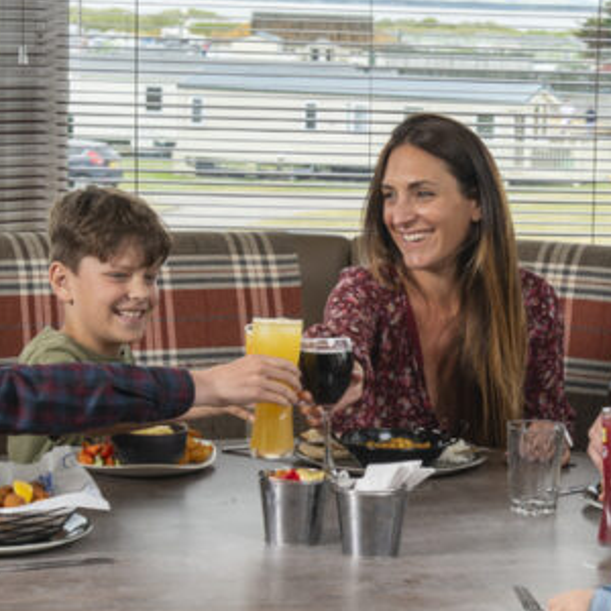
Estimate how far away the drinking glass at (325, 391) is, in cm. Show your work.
Edges: (329, 337), (329, 472)
Real size ≈ 19.2 cm
Size in the image = 472 − 337 = 135 px
Focal length ≈ 1520 px
Distance = focal length × real size / size in the image = 1520 × 19.2 / 135 = 216.2 cm
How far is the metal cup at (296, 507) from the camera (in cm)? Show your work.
Edges: (292, 468), (292, 546)
Real size ≈ 10.1 cm
Size in the image = 546 − 468 = 78 px
Distance = focal length × real size / size in the image = 1520 × 10.1 / 78 = 196.8 cm
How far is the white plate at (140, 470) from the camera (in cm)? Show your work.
Edges: (84, 468), (217, 453)
Real size ≈ 20.2 cm
Size in the image = √((217 − 84)² + (468 − 453)²) = 134 px
Distance = focal length × real size / size in the image = 1520 × 20.2 / 134 = 229.1 cm
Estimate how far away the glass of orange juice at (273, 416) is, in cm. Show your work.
Edges: (274, 318), (270, 459)
Real size ≈ 22.1 cm
Size in the image = √((274 − 270)² + (459 − 318)²) = 141 px
Distance = focal length × real size / size in the image = 1520 × 22.1 / 141 = 238.2 cm
